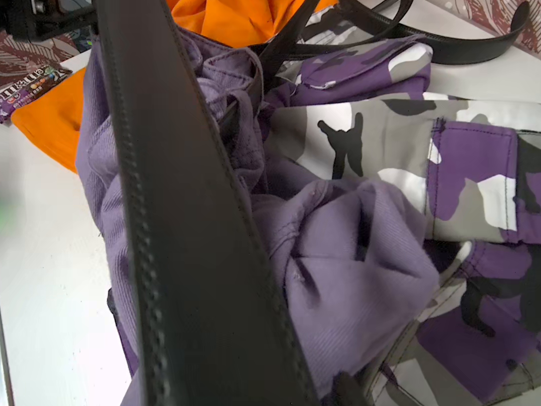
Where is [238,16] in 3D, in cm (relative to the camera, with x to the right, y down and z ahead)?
(-4.1, -21.9, 41.9)

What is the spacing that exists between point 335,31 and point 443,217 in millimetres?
270

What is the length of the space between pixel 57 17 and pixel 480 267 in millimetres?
340

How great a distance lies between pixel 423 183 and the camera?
11.93 inches

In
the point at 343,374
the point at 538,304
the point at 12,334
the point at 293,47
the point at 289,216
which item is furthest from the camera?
the point at 293,47

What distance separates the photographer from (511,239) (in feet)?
0.86

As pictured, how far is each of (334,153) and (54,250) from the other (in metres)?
0.32

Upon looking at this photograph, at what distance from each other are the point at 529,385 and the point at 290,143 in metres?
0.26

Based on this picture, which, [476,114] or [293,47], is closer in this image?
[476,114]

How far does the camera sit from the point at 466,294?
0.839 ft

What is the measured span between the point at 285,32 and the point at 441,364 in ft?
1.09

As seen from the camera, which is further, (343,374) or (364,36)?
(364,36)

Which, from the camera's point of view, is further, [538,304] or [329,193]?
[538,304]

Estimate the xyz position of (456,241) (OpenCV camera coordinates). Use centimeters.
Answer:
(15.3, 2.9, 28.1)

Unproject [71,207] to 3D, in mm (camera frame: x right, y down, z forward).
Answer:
(-242, 4, 401)

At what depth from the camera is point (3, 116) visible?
1.588 ft

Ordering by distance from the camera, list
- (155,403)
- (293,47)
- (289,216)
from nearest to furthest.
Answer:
(155,403) → (289,216) → (293,47)

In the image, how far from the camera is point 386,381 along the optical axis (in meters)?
0.25

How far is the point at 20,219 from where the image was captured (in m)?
0.40

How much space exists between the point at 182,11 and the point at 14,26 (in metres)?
0.28

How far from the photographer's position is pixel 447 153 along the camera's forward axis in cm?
30.2

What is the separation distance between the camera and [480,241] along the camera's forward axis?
26.5 centimetres

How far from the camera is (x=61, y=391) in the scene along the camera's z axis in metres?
0.30
